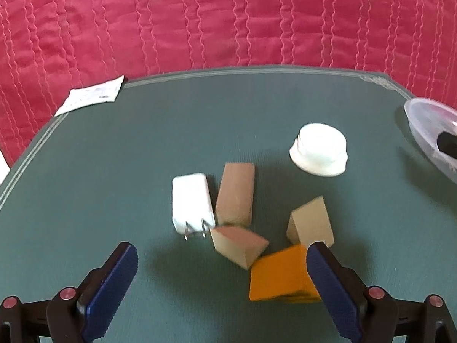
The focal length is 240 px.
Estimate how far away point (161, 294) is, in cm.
14.1
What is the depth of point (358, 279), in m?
0.072
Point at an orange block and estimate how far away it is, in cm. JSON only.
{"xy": [279, 279], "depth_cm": 12.8}
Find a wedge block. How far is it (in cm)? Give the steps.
Position in the image: (239, 246)
Edges: (212, 228), (258, 256)
Size in pixels = sqrt((258 - 212)^2 + (256 - 228)^2) = 54 px
Physical size: about 3.5 cm
Depth = focal length * physical size / size in pixels = 240 * 3.5 / 54 = 15.6 cm
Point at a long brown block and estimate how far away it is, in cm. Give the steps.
Position in the image: (235, 193)
Edges: (219, 192), (253, 195)
Size in pixels = sqrt((253 - 219)^2 + (195 - 192)^2) = 34 px
Physical size: about 2.7 cm
Depth = focal length * physical size / size in pixels = 240 * 2.7 / 34 = 19.1 cm
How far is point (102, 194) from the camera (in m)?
0.213
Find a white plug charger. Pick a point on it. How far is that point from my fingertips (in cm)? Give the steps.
Where the fingertips would meet: pixel (223, 239), depth: about 13.1 cm
White plug charger: pixel (192, 204), depth: about 17.2 cm
Forward = object depth - fingertip depth = 17.2 - 13.1 = 4.1 cm
Right of the fingertips: about -2.3 cm
Down from the fingertips: about -1.5 cm
Total distance = sqrt(forward^2 + right^2 + down^2) = sqrt(4.1^2 + (-2.3)^2 + (-1.5)^2) = 4.9 cm
